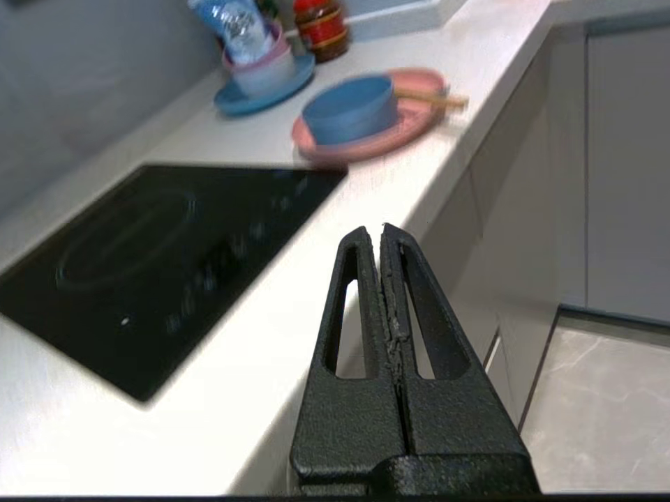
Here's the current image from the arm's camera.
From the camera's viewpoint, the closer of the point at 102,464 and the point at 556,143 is the point at 102,464.
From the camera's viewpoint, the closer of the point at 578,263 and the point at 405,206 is the point at 405,206.
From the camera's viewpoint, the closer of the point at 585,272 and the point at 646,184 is the point at 646,184.
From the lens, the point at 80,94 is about 0.788 m away.
